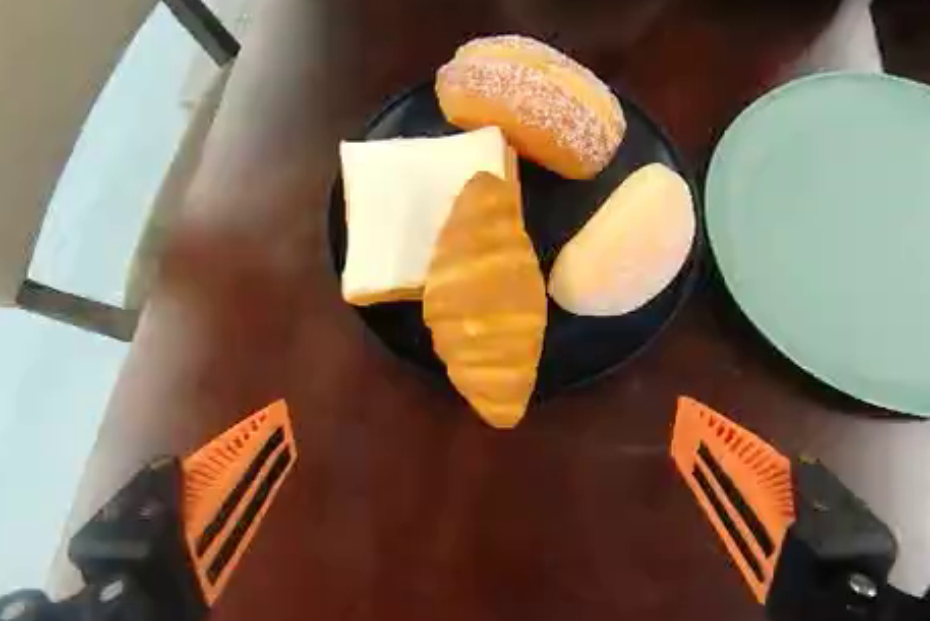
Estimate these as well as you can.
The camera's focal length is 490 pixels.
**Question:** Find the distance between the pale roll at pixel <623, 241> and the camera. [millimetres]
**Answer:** about 288 millimetres

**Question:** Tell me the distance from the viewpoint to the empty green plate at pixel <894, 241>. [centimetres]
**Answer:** about 33.7 centimetres

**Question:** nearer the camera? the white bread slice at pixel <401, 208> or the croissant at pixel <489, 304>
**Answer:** the croissant

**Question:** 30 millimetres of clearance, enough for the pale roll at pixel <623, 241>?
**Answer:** no

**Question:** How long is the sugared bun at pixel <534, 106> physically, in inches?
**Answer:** about 5.1 inches

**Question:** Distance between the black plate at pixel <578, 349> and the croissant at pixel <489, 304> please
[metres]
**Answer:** about 0.088 metres

